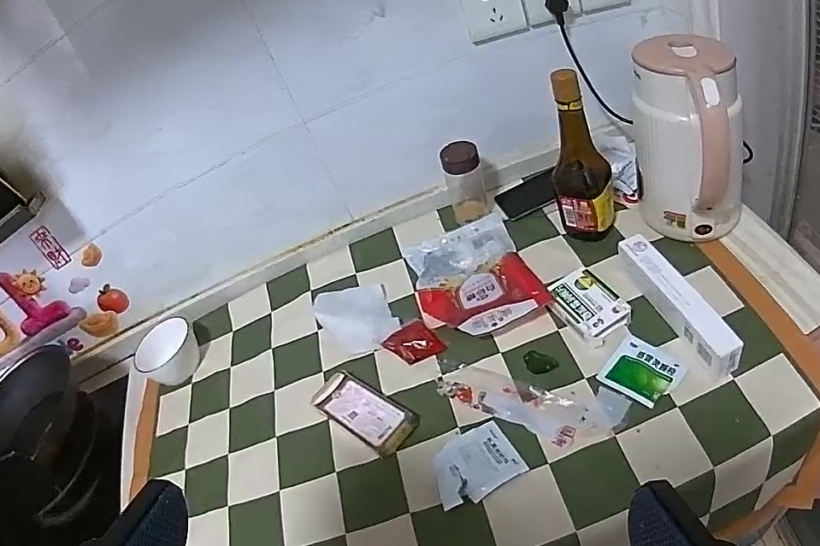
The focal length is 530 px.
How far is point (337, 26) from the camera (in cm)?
58.5
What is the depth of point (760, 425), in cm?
42.6
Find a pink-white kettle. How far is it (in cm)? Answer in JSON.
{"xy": [687, 152], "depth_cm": 49.9}
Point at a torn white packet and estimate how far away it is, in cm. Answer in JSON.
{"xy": [480, 461], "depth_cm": 51.6}
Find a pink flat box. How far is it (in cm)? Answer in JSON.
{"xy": [367, 412], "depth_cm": 59.5}
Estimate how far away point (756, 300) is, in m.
0.51
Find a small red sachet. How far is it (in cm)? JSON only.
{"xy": [412, 340], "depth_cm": 64.6}
